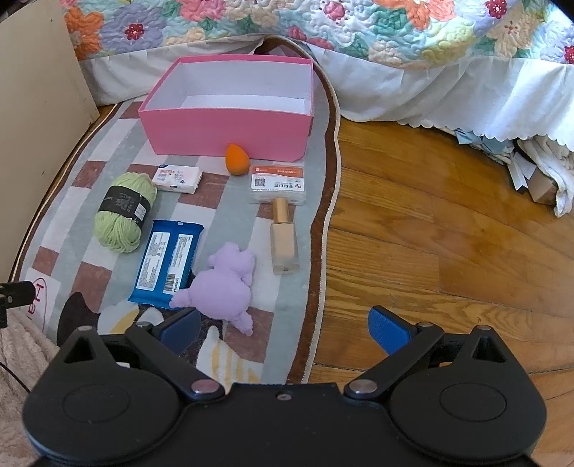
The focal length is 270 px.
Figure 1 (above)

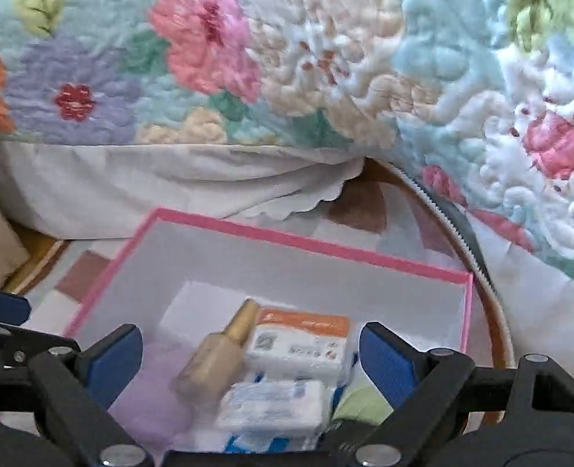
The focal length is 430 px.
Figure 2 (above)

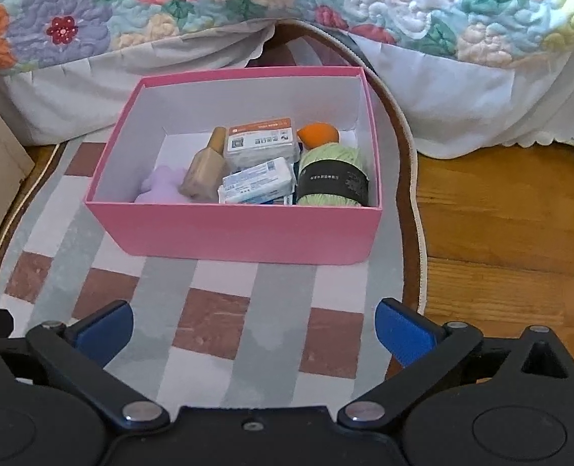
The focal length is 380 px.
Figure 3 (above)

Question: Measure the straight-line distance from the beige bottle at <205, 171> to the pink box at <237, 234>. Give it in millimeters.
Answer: My estimate is 113 mm.

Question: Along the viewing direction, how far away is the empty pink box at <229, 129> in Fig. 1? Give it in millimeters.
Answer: That's 353 mm.

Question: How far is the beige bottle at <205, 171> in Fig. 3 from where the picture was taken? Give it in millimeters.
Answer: That's 425 mm.

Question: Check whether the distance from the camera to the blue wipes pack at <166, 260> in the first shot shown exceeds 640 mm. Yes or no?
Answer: no

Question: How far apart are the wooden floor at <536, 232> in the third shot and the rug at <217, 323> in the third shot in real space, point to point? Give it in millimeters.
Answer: I get 409 mm.

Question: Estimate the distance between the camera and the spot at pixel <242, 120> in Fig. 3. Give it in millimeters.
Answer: I'd estimate 489 mm.

